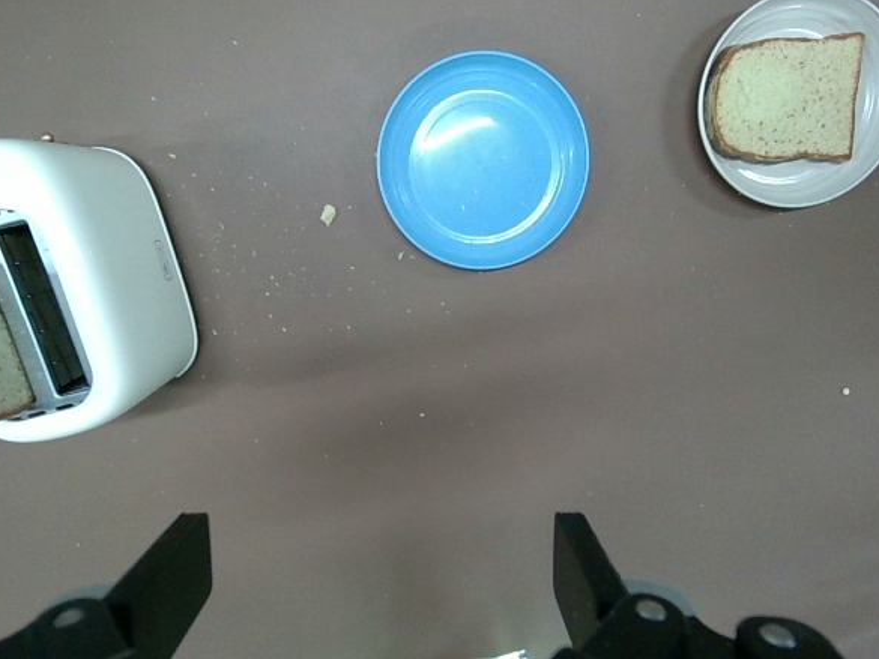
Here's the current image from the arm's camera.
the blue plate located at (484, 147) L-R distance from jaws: right by 7 centimeters
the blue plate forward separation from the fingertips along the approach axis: 41 centimeters
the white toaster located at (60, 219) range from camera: 41 centimeters
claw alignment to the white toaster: left by 24 centimeters, up by 10 centimeters
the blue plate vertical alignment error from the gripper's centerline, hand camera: up by 18 centimeters
